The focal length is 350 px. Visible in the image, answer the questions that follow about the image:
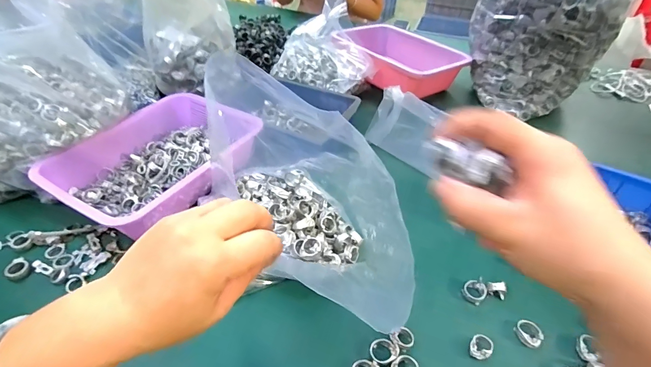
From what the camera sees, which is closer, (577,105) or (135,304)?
(135,304)

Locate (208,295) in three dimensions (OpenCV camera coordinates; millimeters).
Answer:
(-67, 65, 205)

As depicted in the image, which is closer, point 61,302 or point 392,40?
point 61,302

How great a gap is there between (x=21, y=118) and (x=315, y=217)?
1.521 feet

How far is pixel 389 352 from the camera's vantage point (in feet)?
1.30

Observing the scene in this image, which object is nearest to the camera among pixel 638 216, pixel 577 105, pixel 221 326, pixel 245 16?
pixel 221 326

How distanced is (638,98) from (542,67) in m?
0.30

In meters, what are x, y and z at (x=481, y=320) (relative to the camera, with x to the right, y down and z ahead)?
(0.189, 0.167, 0.429)

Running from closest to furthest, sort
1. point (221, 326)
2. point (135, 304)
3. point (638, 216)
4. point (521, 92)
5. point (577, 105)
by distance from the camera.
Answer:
point (135, 304) < point (221, 326) < point (638, 216) < point (521, 92) < point (577, 105)

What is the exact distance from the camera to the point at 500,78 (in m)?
0.77

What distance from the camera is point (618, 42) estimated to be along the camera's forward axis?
2.01 m

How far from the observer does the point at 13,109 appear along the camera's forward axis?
53.2 centimetres

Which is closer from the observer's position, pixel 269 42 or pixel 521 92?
pixel 521 92

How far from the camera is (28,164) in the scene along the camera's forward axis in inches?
20.22

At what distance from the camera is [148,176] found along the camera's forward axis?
22.66 inches

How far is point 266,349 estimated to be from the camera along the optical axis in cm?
41.8

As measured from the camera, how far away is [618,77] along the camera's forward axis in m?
0.88

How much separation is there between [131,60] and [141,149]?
360mm

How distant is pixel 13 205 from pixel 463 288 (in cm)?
69.1

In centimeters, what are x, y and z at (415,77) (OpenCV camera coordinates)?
(19.4, -22.9, 76.4)

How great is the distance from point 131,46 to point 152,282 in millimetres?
854

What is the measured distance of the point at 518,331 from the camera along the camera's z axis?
1.367ft

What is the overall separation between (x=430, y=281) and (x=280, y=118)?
42.1cm
